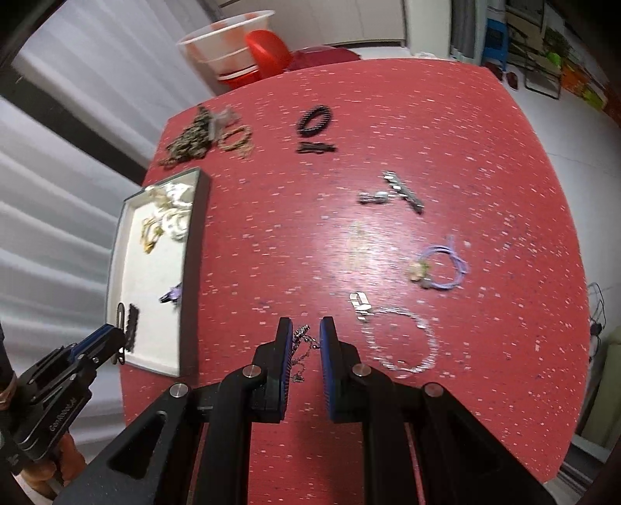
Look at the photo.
how about the red tabletop seen at column 388, row 136, is it farther than 0.6 m from the camera
1. No 2. Yes
1
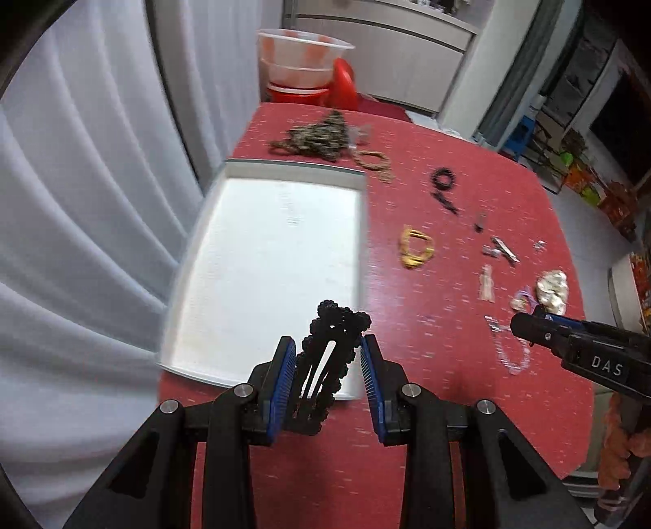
how about the white tray seen at column 268, row 260, is it farther than 0.5 m from the camera
1. Yes 2. No
2
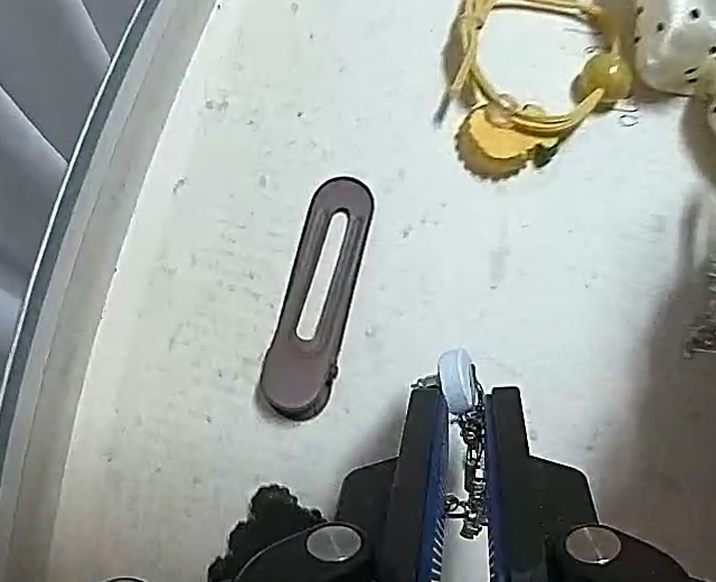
how about the brown hair clip seen at column 318, row 296, is it farther than 0.091 m from the camera
1. No 2. Yes
2
